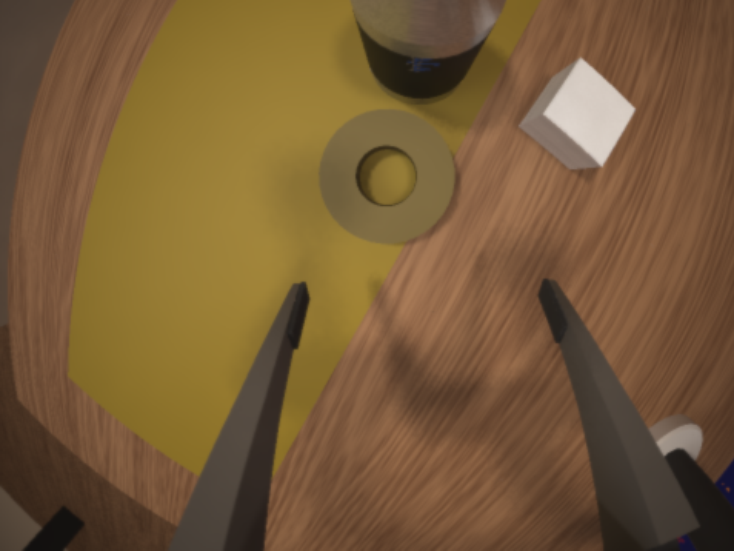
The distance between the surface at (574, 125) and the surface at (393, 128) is 9 centimeters.
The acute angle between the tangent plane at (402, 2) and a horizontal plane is 58 degrees.
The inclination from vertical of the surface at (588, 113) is 90 degrees.
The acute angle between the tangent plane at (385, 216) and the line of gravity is 90 degrees.
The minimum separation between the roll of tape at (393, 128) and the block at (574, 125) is 5 centimeters.
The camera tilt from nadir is 15 degrees.
